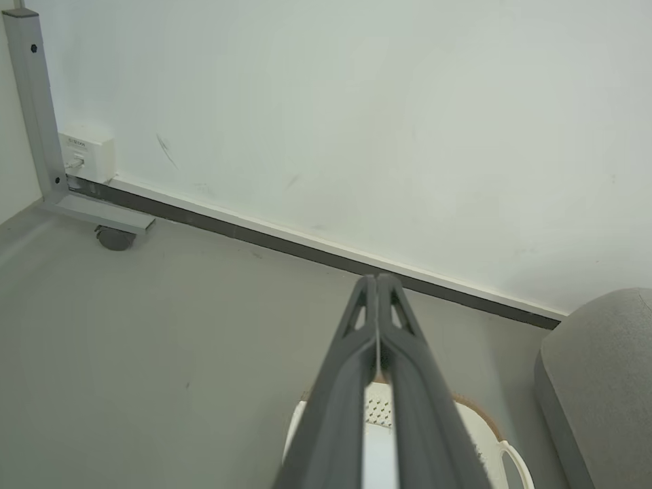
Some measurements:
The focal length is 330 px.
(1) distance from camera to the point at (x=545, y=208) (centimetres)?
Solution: About 67.3 centimetres.
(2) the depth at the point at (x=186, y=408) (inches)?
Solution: About 19.9 inches.
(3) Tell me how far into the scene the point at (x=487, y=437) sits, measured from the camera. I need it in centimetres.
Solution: About 42.7 centimetres.
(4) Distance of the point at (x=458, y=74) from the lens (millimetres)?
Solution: About 563 millimetres.
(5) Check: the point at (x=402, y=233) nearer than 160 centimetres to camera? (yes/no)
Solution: Yes.
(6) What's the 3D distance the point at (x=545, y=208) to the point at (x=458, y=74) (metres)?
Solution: About 0.349 metres.
